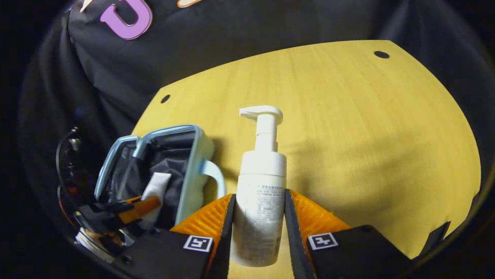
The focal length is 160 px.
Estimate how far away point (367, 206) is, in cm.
13.6
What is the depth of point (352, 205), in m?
0.145
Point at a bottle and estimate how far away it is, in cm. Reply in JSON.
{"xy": [260, 194], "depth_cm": 11.6}
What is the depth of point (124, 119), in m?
0.611
